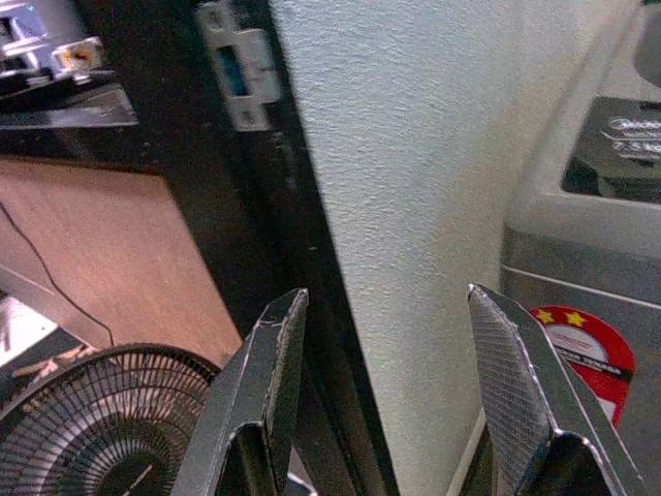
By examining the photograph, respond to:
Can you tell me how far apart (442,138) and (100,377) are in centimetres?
49.5

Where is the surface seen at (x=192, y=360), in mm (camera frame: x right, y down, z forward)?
(-182, 146, 541)

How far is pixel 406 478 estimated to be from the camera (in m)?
0.581

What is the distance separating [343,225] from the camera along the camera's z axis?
0.347m

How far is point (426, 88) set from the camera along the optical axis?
413 mm

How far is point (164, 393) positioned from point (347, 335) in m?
0.294

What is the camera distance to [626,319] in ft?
0.819

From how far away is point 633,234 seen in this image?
0.226 metres

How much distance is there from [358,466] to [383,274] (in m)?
0.254

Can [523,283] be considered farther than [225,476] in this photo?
Yes

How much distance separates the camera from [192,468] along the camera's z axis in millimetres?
63

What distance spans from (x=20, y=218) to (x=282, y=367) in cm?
108.0

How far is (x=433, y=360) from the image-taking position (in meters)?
0.557

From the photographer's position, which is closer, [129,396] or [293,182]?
[293,182]

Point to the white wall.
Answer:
(414, 155)

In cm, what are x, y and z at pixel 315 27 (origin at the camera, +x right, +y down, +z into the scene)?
(-1.2, -14.7, 28.0)

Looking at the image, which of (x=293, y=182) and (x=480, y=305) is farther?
(x=293, y=182)

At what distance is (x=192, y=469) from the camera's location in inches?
2.48
